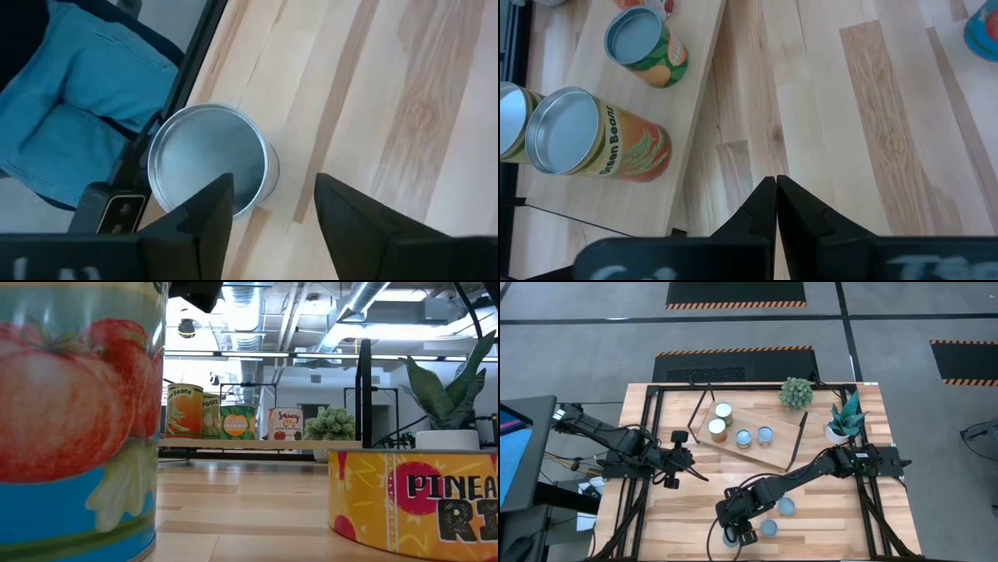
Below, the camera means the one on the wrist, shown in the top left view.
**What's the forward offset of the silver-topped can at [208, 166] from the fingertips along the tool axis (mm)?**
roughly 32 mm

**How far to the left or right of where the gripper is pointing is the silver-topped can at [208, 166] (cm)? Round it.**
left 3 cm

